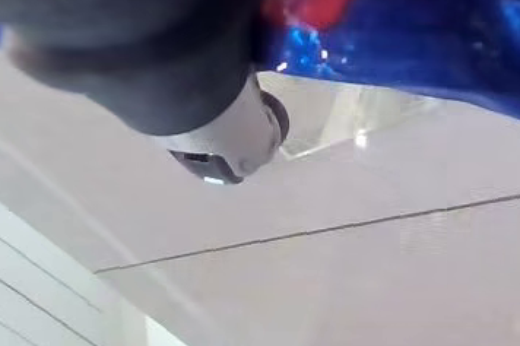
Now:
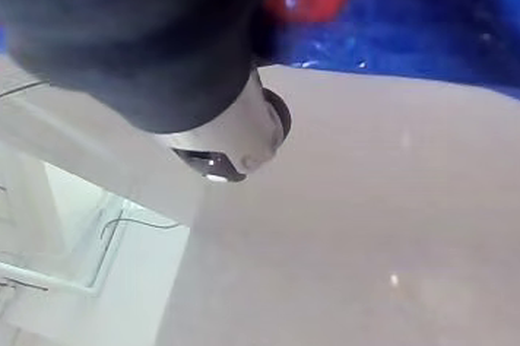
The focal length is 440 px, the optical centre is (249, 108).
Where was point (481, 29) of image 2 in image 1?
on the gripper
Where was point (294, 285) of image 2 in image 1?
out of view
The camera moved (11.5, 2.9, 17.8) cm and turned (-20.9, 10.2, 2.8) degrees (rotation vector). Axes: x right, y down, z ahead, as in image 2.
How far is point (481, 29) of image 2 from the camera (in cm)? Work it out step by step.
Same point in image 1: it moves with the camera, so can't triangulate
Depth by eye ≈ 7.6 cm
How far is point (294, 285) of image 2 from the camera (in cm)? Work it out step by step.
Same point in image 1: out of view, so can't triangulate
Depth by eye ≈ 105.2 cm
